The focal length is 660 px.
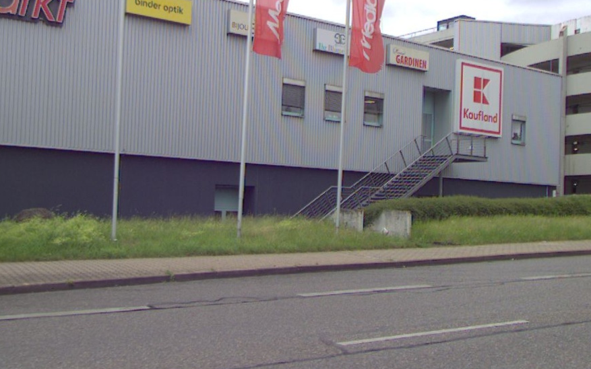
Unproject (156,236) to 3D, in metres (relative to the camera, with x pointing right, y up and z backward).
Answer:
(-3.35, -1.18, -15.59)

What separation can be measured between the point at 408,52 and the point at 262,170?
11.3 meters

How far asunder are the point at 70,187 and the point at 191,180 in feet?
17.8

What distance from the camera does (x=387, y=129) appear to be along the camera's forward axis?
36.0m

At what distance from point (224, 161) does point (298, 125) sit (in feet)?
14.2

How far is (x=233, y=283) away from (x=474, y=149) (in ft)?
103

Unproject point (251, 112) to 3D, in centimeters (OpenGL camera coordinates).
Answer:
(-207, 316, -3038)

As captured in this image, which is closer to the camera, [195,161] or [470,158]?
[195,161]

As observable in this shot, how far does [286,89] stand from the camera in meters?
35.6

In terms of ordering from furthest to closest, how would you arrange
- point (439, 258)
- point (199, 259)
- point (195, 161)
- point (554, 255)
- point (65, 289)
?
point (195, 161) > point (554, 255) > point (439, 258) > point (199, 259) > point (65, 289)

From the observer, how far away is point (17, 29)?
2366 centimetres

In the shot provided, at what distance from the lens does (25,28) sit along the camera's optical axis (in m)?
23.9

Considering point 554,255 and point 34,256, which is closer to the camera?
point 34,256

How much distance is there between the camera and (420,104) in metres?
39.3

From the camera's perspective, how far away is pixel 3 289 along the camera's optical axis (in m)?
10.1

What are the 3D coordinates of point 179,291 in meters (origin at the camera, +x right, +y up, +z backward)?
(-1.85, -1.62, -10.35)

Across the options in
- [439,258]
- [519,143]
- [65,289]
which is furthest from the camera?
[519,143]

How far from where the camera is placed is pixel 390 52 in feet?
117

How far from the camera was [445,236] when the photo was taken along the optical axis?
21.7 metres

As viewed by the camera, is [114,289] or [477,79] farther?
[477,79]

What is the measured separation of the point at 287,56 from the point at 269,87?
1.85m

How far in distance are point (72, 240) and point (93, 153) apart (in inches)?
481

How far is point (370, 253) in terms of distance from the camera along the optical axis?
52.9 feet
